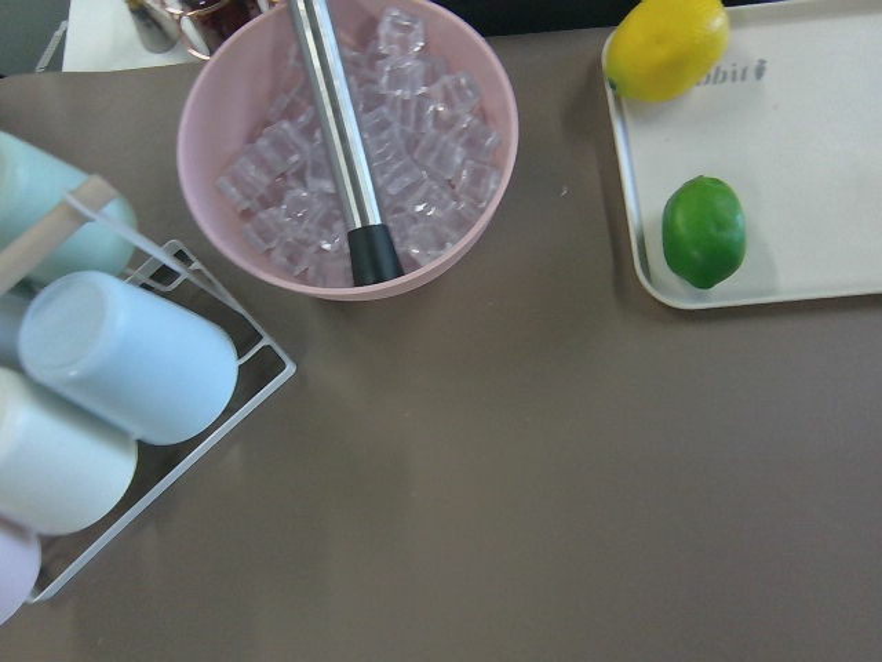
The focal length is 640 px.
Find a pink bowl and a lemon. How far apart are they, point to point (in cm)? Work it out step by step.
Pink bowl: pixel (234, 90), depth: about 40.4 cm
Lemon: pixel (669, 42), depth: about 40.9 cm
Difference in the image plane: about 27.7 cm
Depth difference = 40.9 - 40.4 = 0.5 cm
Total distance = sqrt(difference in the image plane^2 + depth difference^2) = sqrt(27.7^2 + 0.5^2) = 27.7 cm
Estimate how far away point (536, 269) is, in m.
0.439
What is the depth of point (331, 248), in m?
0.405
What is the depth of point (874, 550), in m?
0.381
